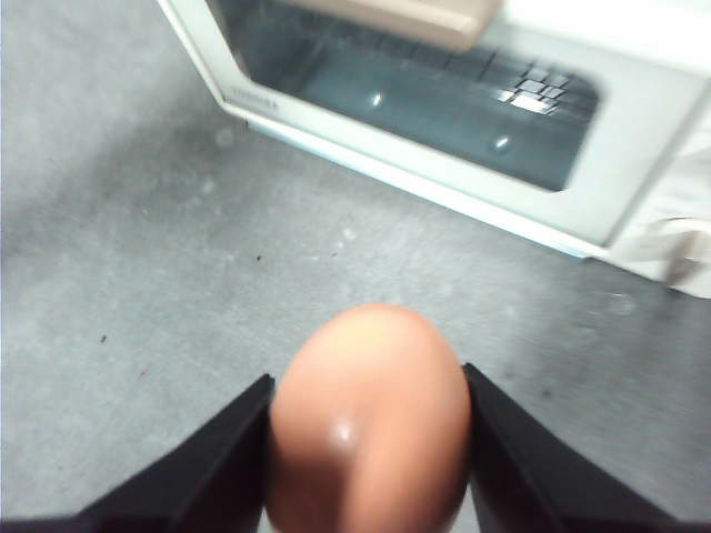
the egg at (369, 419) or the oven at (468, 107) nearer to camera
Answer: The egg
Estimate the camera's range to the spot at (653, 218). A rough figure will do. Don't use digits.
Answer: Twenty-five centimetres
Which is farther away in this picture, the spot at (396, 265) or the spot at (493, 461)?
Answer: The spot at (396, 265)
How far is the spot at (139, 166) from where the picture was taken? A rough figure will do. Don't use digits.
Answer: Forty-one centimetres
camera to the spot at (212, 380) distance pls
A rough figure will do. Don't use digits.
Answer: Thirty-three centimetres
The spot at (350, 473) is how far from the camera? A rough figure will do. Don't use digits.
Answer: Eight centimetres
Is the separation between the spot at (277, 177) and the camera under 50 centimetres? Write 1 for yes and 0 for no.
Answer: 1
